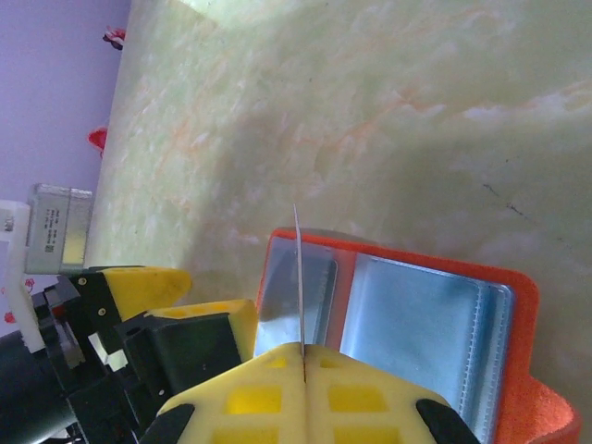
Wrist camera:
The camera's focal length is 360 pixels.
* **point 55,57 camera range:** 56 centimeters
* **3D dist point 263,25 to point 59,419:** 28 centimeters
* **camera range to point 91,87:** 59 centimeters
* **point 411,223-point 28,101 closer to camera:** point 411,223
